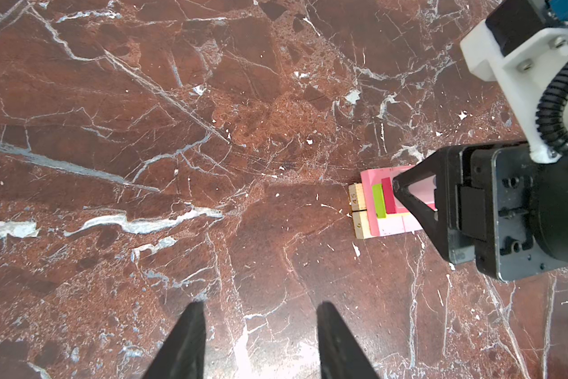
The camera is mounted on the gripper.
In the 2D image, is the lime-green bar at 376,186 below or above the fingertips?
In the 2D image, the lime-green bar at 376,186 is above the fingertips.

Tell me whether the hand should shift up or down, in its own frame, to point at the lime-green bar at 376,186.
Shift down.

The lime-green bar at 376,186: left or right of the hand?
Right, no doubt.

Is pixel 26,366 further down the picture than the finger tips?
Yes.

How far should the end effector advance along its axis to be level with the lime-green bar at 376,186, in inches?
7.1 in ahead.

